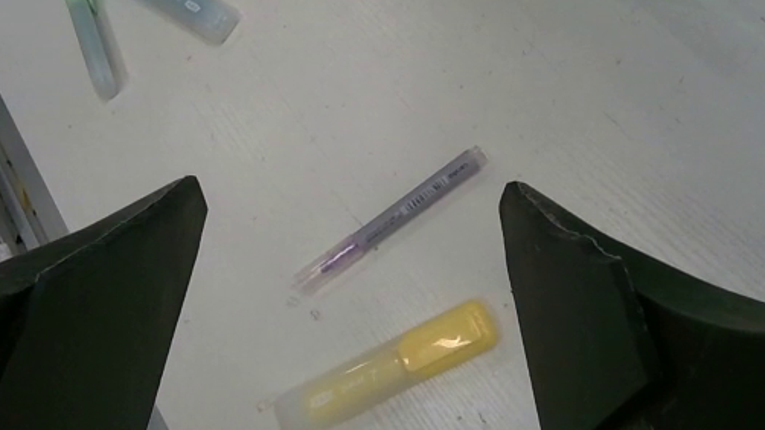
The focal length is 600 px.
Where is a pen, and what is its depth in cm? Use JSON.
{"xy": [389, 218], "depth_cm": 31.6}
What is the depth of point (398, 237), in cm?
31.6
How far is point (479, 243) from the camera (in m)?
0.302
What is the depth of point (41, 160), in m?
0.416
